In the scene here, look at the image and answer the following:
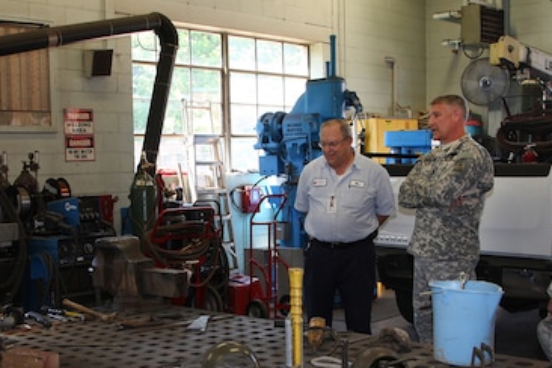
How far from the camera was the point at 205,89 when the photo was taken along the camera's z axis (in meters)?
8.28

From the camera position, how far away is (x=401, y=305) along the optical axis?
5.78 metres

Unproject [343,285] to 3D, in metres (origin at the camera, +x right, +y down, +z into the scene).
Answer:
(0.35, 0.54, 4.40)

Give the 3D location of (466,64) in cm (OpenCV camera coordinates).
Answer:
(230, -144, 1050)

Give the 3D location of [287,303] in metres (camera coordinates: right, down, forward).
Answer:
(0.08, 0.86, 5.93)

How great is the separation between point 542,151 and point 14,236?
137 inches

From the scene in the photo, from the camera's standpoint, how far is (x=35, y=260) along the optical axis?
562 cm

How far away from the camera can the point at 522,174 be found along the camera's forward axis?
466cm

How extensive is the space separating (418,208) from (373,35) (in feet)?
20.3

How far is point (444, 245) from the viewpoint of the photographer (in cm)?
392

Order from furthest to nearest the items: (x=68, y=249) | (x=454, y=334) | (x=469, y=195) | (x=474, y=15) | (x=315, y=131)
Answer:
(x=474, y=15) → (x=315, y=131) → (x=68, y=249) → (x=469, y=195) → (x=454, y=334)

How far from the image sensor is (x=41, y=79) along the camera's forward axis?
645 cm

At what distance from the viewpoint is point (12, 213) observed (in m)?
5.48

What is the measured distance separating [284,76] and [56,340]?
6486 millimetres

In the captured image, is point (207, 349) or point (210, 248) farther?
point (210, 248)

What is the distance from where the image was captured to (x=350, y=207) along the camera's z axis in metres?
4.33

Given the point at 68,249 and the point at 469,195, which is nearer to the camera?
the point at 469,195

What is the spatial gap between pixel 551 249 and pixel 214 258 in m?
2.40

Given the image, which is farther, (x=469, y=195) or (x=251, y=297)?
(x=251, y=297)

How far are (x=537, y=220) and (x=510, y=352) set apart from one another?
1.19 metres

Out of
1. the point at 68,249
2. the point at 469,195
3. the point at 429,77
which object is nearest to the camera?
the point at 469,195

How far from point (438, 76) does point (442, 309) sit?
8.60 meters

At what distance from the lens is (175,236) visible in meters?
5.58
